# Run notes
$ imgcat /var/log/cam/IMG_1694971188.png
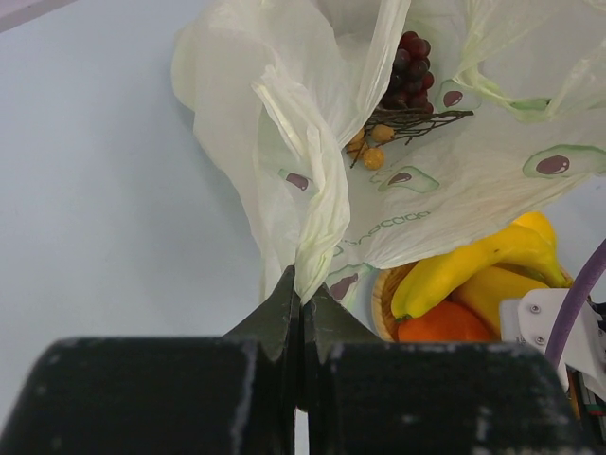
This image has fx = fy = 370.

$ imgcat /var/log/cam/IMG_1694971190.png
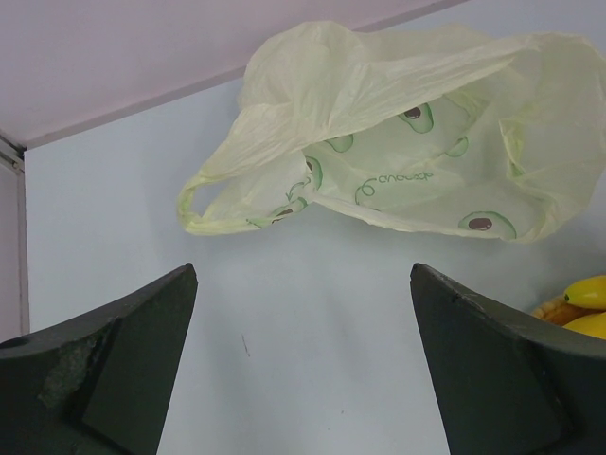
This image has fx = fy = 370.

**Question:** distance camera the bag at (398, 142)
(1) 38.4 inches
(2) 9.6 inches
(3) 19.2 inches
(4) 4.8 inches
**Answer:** 3

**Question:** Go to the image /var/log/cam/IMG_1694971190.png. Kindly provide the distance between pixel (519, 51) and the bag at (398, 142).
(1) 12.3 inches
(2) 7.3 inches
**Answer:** 2

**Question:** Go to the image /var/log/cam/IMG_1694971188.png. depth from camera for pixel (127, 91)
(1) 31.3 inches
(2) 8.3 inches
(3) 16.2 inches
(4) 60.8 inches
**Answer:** 3

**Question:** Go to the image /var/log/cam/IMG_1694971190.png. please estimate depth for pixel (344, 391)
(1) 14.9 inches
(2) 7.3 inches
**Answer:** 1

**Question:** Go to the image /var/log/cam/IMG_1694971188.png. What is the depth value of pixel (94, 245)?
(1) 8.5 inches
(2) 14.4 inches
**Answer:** 2

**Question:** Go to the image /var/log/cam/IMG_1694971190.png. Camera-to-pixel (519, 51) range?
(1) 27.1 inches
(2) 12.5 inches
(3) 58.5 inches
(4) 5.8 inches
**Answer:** 2

